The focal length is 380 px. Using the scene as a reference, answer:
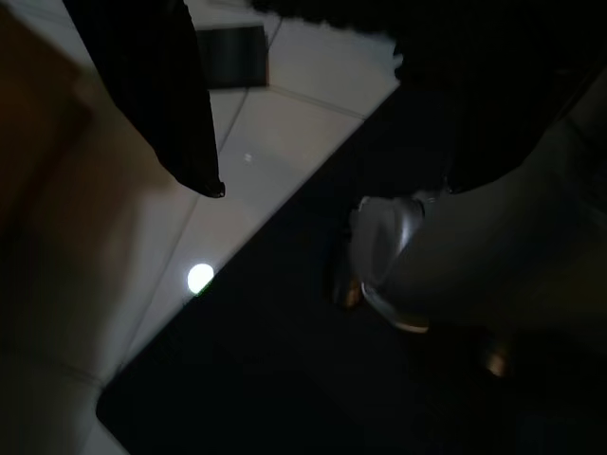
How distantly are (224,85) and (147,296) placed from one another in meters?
0.413

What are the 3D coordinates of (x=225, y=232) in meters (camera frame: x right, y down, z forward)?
(-0.130, -0.002, 0.631)

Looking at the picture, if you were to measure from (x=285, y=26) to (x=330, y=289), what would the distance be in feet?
1.792

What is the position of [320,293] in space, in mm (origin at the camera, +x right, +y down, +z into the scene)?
(27, 95, 603)

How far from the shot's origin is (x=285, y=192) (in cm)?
65.5

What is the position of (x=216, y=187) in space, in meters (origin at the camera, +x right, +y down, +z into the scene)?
(-0.026, -0.014, 0.112)

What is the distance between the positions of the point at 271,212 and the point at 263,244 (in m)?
0.057

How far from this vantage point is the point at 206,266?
2.007 feet

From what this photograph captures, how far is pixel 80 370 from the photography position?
0.566 meters

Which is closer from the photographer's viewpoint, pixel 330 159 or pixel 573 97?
pixel 573 97

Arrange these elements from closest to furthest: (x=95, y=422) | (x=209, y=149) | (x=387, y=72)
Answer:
(x=209, y=149) → (x=95, y=422) → (x=387, y=72)

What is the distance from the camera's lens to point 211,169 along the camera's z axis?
0.106 metres

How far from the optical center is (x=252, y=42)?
0.752 meters

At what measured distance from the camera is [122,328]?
0.586 m

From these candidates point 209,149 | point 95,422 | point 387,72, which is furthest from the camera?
point 387,72

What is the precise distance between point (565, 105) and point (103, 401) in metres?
0.649

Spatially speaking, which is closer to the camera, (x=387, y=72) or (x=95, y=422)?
(x=95, y=422)

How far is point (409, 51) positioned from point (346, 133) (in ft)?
0.761

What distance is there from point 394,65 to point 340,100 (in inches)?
5.73

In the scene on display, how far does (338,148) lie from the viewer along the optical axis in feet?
2.263

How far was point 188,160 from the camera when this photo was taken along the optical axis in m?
0.093

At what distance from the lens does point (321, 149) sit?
688 millimetres
